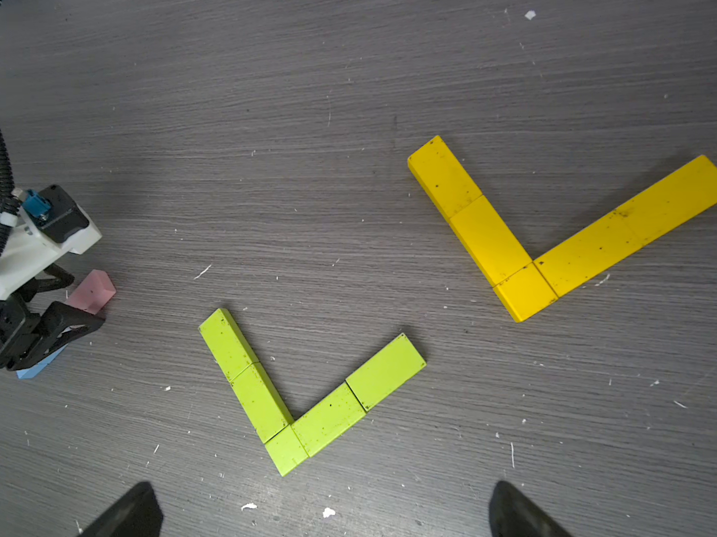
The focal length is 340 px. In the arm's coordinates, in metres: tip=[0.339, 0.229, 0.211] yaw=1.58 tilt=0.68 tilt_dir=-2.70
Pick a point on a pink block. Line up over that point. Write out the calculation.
Pink block: pixel (94, 291)
Spot straight below the gripper: (410, 404)
Gap right in the image ≈ -0.342 m
Gap up in the image ≈ 0.103 m
Image right, in the arm's axes = (cos(yaw), sin(yaw)) = (cos(1.58), sin(1.58)) = (-0.009, 1.000)
Image up, in the arm's axes = (-sin(yaw), cos(yaw)) = (-1.000, -0.009)
Move = gap right × image right + gap up × image up = -0.342 × (-0.009, 1.000) + 0.103 × (-1.000, -0.009) = (-0.100, -0.343) m
Target = tip + move = (0.339, 0.229) + (-0.100, -0.343) = (0.239, -0.114) m
Length of the move = √((-0.100)² + (-0.343)²) = 0.357 m
Lined up to begin with (within 0.02 m)? 0.357 ≥ 0.02, so no
